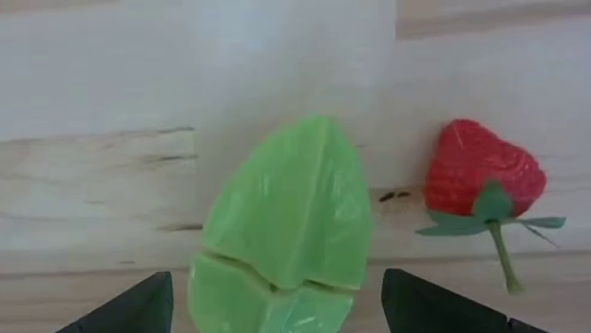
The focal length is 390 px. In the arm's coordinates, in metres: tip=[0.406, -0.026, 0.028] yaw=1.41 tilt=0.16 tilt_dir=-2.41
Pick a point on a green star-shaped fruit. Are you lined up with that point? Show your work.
Green star-shaped fruit: at (285, 243)
Where the gripper would land: (279, 284)
Offset right in the image ≈ 0.001 m
Offset up in the image ≈ 0.013 m
Image right, in the arm's axes = (cos(yaw), sin(yaw)) = (cos(1.41), sin(1.41)) = (0.160, 0.987)
Image up, in the arm's axes = (-sin(yaw), cos(yaw)) = (-0.987, 0.160)
Move = offset right × image right + offset up × image up = 0.001 × (0.160, 0.987) + 0.013 × (-0.987, 0.160) = (-0.013, 0.003) m
Target = tip + move = (0.406, -0.026) + (-0.013, 0.003) = (0.393, -0.023) m
Distance to move = √((-0.013)² + 0.003²) = 0.013 m
Lined up (within 0.02 m)? 0.013 < 0.02, so yes
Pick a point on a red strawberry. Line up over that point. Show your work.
Red strawberry: at (481, 176)
Where the gripper would land: (279, 284)
Offset right in the image ≈ 0.055 m
Offset up in the image ≈ 0.029 m
Image right, in the arm's axes = (cos(yaw), sin(yaw)) = (cos(1.41), sin(1.41)) = (0.160, 0.987)
Image up, in the arm's axes = (-sin(yaw), cos(yaw)) = (-0.987, 0.160)
Move = offset right × image right + offset up × image up = 0.055 × (0.160, 0.987) + 0.029 × (-0.987, 0.160) = (-0.020, 0.059) m
Target = tip + move = (0.406, -0.026) + (-0.020, 0.059) = (0.386, 0.033) m
Distance to move = √((-0.020)² + 0.059²) = 0.062 m
Lined up already (within 0.02 m)? 0.062 ≥ 0.02, so no
